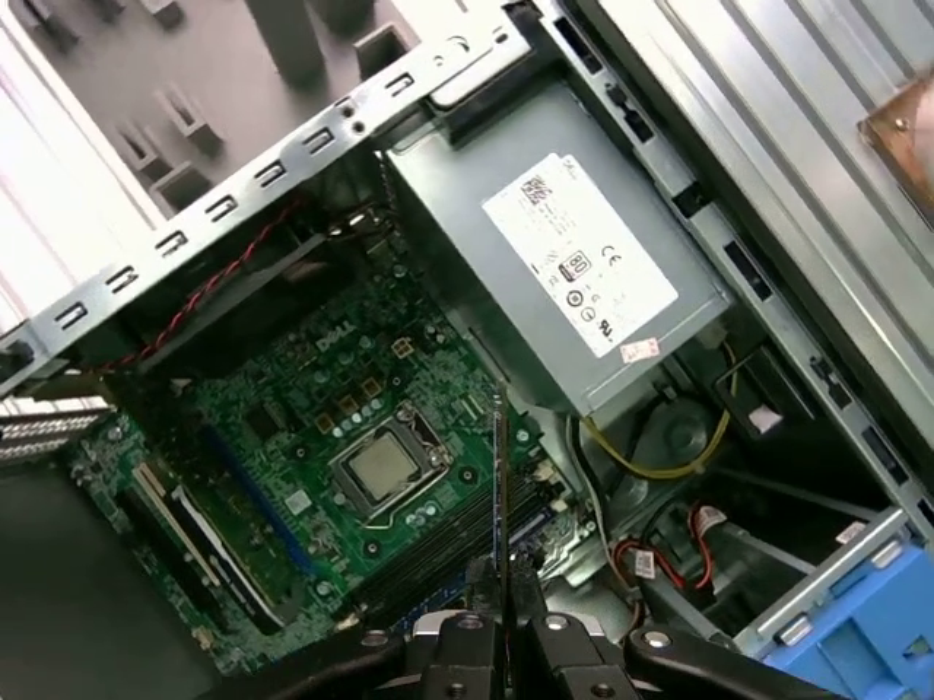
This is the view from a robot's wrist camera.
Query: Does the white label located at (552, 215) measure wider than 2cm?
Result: yep
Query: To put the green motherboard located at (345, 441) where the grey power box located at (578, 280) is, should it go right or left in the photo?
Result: right
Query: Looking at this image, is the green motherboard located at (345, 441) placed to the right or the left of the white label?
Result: left
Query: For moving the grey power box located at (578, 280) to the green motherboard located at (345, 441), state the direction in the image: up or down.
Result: down
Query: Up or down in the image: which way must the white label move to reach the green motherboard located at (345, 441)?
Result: down
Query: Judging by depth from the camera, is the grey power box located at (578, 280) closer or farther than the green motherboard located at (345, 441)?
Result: closer
